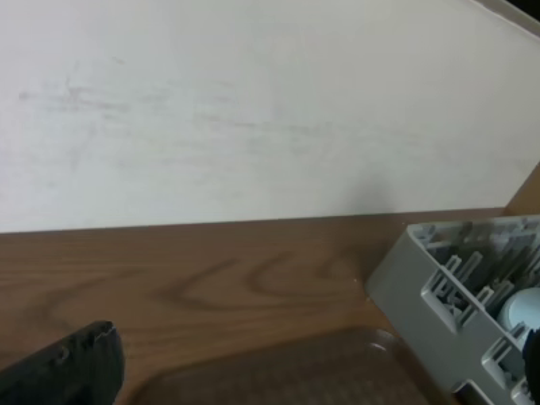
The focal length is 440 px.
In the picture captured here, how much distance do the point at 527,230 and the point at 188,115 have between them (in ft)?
2.050

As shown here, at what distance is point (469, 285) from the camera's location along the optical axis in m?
0.619

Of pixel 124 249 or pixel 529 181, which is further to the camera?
pixel 529 181

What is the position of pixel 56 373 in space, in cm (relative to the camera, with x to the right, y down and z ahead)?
(-3.6, 2.9, 8.0)

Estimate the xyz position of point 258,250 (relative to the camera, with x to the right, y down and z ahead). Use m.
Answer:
(-0.013, 0.060, 0.559)

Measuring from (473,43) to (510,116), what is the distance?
241 millimetres

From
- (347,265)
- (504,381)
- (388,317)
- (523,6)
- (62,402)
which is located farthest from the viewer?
(523,6)

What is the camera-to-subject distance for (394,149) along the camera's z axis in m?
0.667

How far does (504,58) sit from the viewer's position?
66.4 cm

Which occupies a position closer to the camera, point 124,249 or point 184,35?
point 184,35

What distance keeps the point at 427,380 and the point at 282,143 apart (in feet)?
1.059

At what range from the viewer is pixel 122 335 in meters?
0.397

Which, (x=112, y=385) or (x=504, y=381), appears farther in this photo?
(x=504, y=381)

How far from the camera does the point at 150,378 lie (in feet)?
1.222

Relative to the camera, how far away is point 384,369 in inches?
18.22

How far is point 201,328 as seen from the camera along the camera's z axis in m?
0.431

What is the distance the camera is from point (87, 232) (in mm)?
487

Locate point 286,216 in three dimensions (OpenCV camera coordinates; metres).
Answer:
(0.026, 0.020, 0.641)

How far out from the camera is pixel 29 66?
37.8 centimetres

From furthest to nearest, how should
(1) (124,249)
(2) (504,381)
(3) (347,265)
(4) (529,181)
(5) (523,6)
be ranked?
1. (4) (529,181)
2. (5) (523,6)
3. (3) (347,265)
4. (1) (124,249)
5. (2) (504,381)

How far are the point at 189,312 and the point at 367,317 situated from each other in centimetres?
21.4

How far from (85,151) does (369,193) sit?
0.430 m

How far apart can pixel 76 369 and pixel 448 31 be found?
62.0 centimetres
